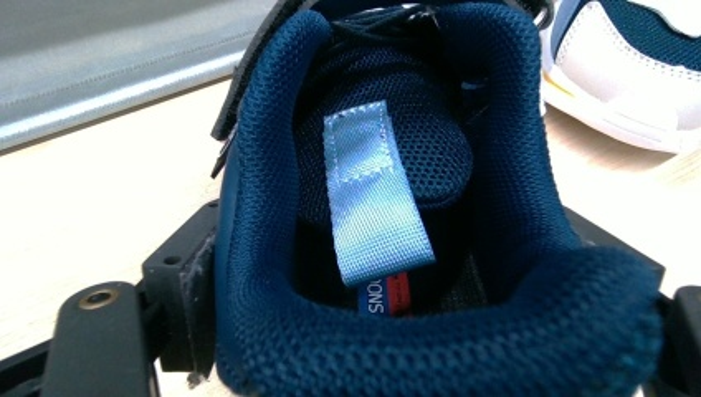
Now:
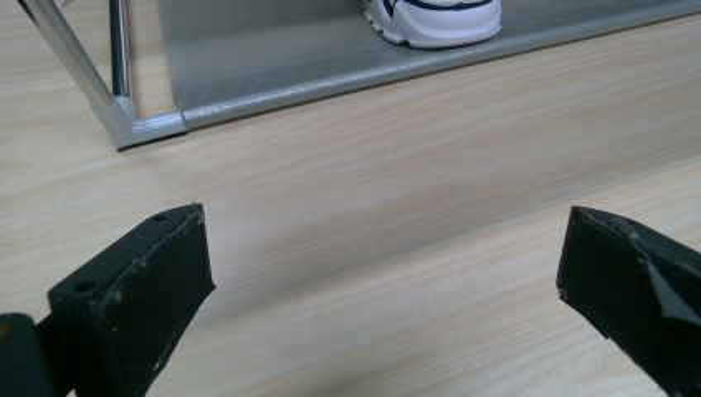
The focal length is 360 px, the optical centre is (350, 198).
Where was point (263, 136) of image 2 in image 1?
out of view
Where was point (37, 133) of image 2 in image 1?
out of view
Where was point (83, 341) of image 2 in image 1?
on the gripper
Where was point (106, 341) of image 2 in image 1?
on the gripper
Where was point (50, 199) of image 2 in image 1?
out of view
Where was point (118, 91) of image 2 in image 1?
out of view
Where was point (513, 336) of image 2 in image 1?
out of view
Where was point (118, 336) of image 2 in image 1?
on the gripper
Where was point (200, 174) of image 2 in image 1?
out of view
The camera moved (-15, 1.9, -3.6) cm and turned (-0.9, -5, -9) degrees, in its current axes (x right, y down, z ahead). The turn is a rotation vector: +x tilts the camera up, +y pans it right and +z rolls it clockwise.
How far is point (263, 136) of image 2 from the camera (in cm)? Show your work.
Same point in image 1: out of view, so can't triangulate
Estimated depth ≈ 19.4 cm
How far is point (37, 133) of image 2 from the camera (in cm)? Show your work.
Same point in image 1: out of view, so can't triangulate
Estimated depth ≈ 19.0 cm
